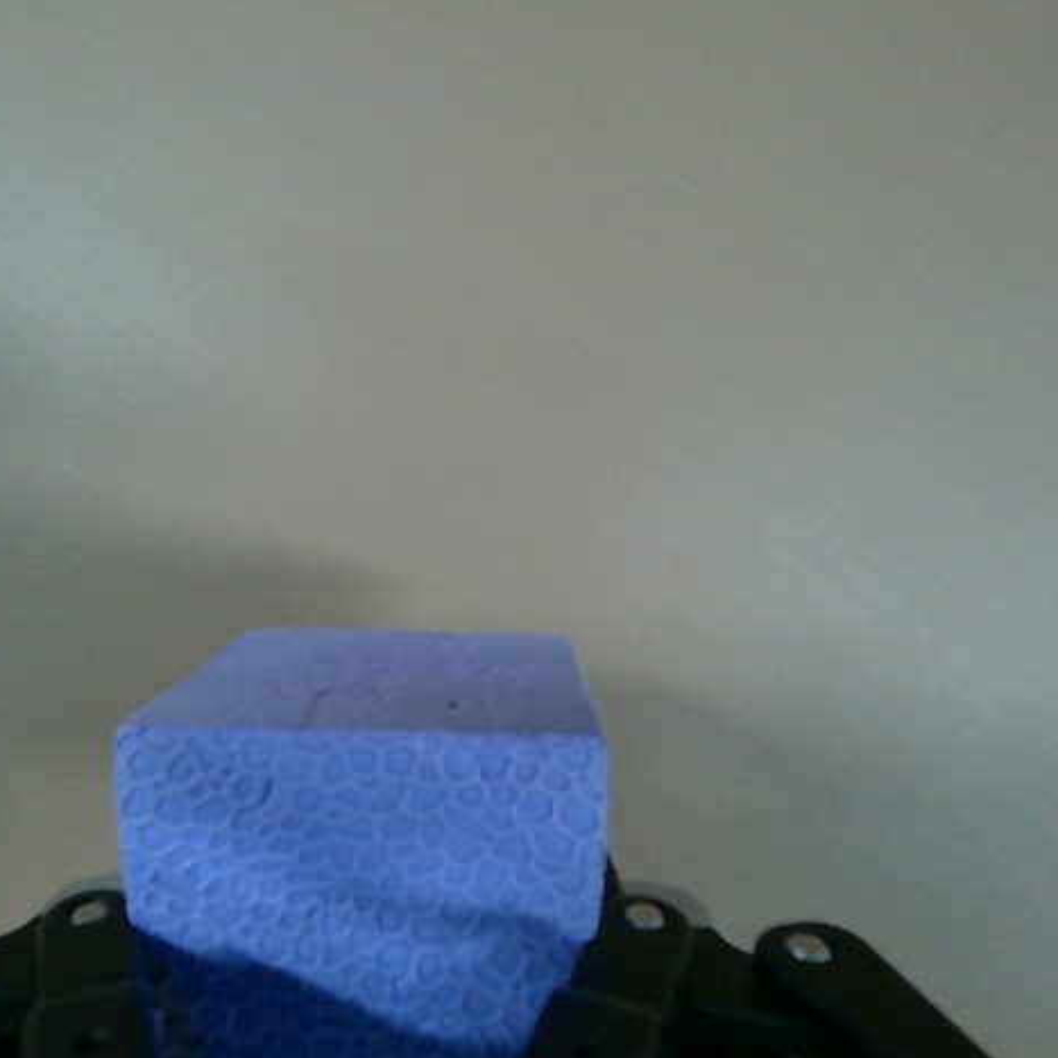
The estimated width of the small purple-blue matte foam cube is 6 centimeters.
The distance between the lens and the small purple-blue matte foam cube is 11 centimeters.
